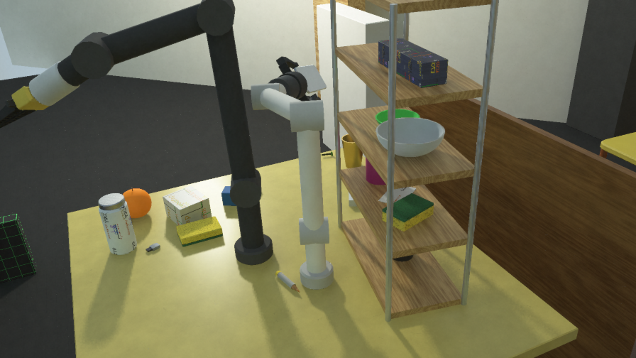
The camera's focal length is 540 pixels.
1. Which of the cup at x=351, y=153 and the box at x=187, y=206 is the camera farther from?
the cup
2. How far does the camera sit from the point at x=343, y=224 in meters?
1.36 m
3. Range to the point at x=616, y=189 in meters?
1.08 m
